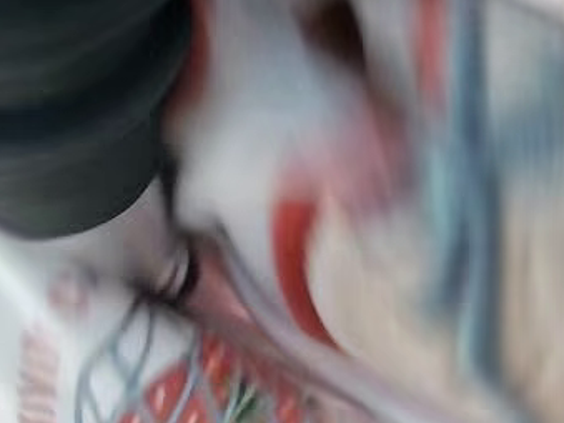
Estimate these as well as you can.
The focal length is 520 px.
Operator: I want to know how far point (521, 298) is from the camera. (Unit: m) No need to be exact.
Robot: Estimated at 0.11 meters.
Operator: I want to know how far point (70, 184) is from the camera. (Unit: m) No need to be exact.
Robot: Estimated at 0.09 meters.
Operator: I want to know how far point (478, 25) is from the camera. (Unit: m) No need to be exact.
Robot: Estimated at 0.09 meters.
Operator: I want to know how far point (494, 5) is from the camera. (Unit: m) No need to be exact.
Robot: Estimated at 0.09 meters.
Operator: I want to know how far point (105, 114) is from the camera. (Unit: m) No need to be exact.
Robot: Estimated at 0.07 meters.
